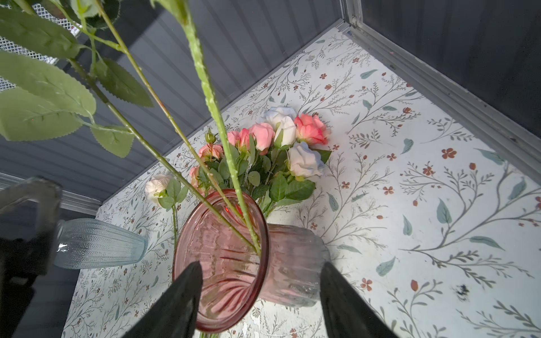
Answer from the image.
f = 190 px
**Question:** How far does the camera sit from the surface at <414, 90>? Roughly is fine. Reply in plain English.
**Answer:** Roughly 34 centimeters from the viewpoint.

**Question:** What's the camera's distance to the surface at <138, 214>? Roughly is fine. Reply in plain English.
**Answer:** The depth is 64 centimeters.

**Question:** Is the surface at <239, 308> in excess of 20 centimeters from the lens? Reply YES or NO.
**Answer:** NO

**Question:** depth of the surface at <266, 36>
Roughly is fine. Reply in plain English.
**Answer:** It's 54 centimeters away.

**Question:** Checking: how far is the surface at <47, 144> from my camera right now? Roughly is fine. Reply in plain English.
**Answer:** 62 centimeters, roughly.

**Question:** Find the depth of the surface at <121, 310>. Roughly is fine. Reply in plain English.
**Answer:** 49 centimeters or so.

**Question:** Please report the distance between the lens and the surface at <445, 199>. Roughly is fine. Reply in plain English.
**Answer:** Its depth is about 26 centimeters.

